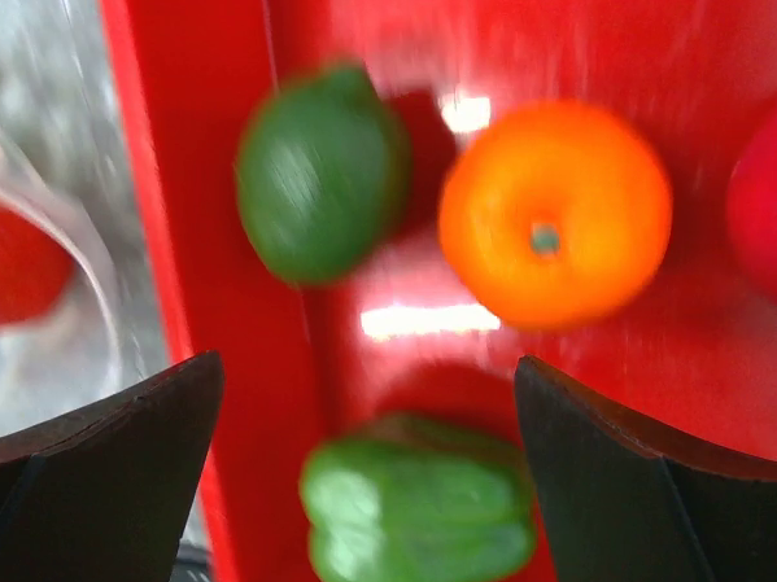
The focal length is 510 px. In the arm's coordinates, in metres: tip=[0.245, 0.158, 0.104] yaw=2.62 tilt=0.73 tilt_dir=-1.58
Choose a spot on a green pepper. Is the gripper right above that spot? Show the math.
Green pepper: at (417, 503)
Where the gripper would land: (452, 299)
Gap right in the picture ≈ 0.008 m, ignoring height (the point only appears left of the landing spot because of the viewpoint)
Gap up in the picture ≈ -0.061 m
Picture right, in the arm's axes = (cos(yaw), sin(yaw)) = (cos(2.62), sin(2.62)) = (-0.867, 0.498)
Picture up, in the arm's axes = (-sin(yaw), cos(yaw)) = (-0.498, -0.867)
Move = gap right * picture right + gap up * picture up = 0.008 * (-0.867, 0.498) + (-0.061) * (-0.498, -0.867) = (0.023, 0.057) m
Goal = tip + move = (0.245, 0.158) + (0.023, 0.057) = (0.268, 0.215) m
Length of the move = sqrt(0.023^2 + 0.057^2) = 0.061 m
Lined up (within 0.02 m)? 0.061 >= 0.02, so no
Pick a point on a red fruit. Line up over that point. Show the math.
Red fruit: at (13, 270)
Where the gripper would land: (452, 299)
Gap right in the picture ≈ -0.214 m
Gap up in the picture ≈ 0.006 m
Picture right, in the arm's axes = (cos(yaw), sin(yaw)) = (cos(2.62), sin(2.62)) = (-0.867, 0.498)
Picture up, in the arm's axes = (-sin(yaw), cos(yaw)) = (-0.498, -0.867)
Move = gap right * picture right + gap up * picture up = -0.214 * (-0.867, 0.498) + 0.006 * (-0.498, -0.867) = (0.183, -0.112) m
Goal = tip + move = (0.245, 0.158) + (0.183, -0.112) = (0.428, 0.046) m
Length of the move = sqrt(0.183^2 + (-0.112)^2) = 0.215 m
Lined up already (within 0.02 m)? 0.215 >= 0.02, so no
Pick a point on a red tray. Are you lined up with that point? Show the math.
Red tray: at (690, 65)
Where the gripper would land: (452, 299)
Gap right in the picture ≈ 0.082 m
Gap up in the picture ≈ 0.091 m
Picture right, in the arm's axes = (cos(yaw), sin(yaw)) = (cos(2.62), sin(2.62)) = (-0.867, 0.498)
Picture up, in the arm's axes = (-sin(yaw), cos(yaw)) = (-0.498, -0.867)
Move = gap right * picture right + gap up * picture up = 0.082 * (-0.867, 0.498) + 0.091 * (-0.498, -0.867) = (-0.116, -0.038) m
Goal = tip + move = (0.245, 0.158) + (-0.116, -0.038) = (0.129, 0.120) m
Length of the move = sqrt((-0.116)^2 + (-0.038)^2) = 0.122 m
Lined up (within 0.02 m)? 0.122 >= 0.02, so no
